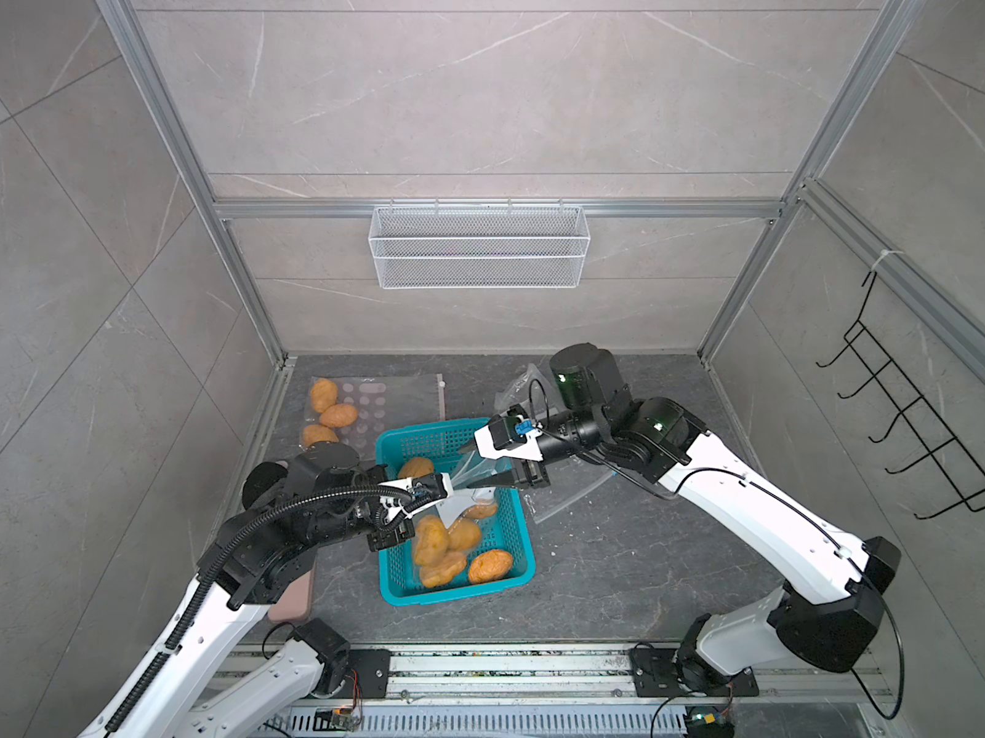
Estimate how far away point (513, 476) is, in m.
0.534
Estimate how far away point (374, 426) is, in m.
1.084
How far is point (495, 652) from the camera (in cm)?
78.4
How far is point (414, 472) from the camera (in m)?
0.944
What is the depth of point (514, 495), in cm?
85.0
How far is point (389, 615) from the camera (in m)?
0.815
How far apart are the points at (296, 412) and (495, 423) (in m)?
0.714
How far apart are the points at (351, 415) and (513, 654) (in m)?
0.598
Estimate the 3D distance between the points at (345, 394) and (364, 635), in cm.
55.4
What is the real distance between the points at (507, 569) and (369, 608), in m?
0.263
